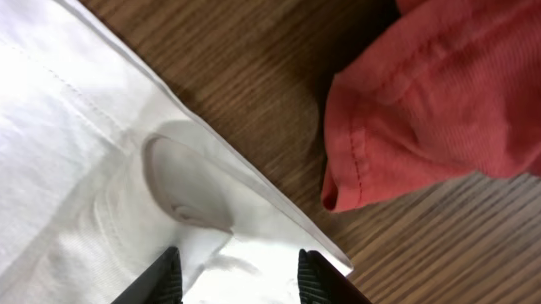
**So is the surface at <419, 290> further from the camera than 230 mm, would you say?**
no

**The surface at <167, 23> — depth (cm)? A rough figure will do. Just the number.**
10

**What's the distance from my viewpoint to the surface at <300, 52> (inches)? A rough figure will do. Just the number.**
4

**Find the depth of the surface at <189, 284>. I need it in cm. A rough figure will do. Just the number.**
12

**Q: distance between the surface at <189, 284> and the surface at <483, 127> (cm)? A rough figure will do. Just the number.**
11

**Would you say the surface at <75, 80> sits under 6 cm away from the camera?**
no

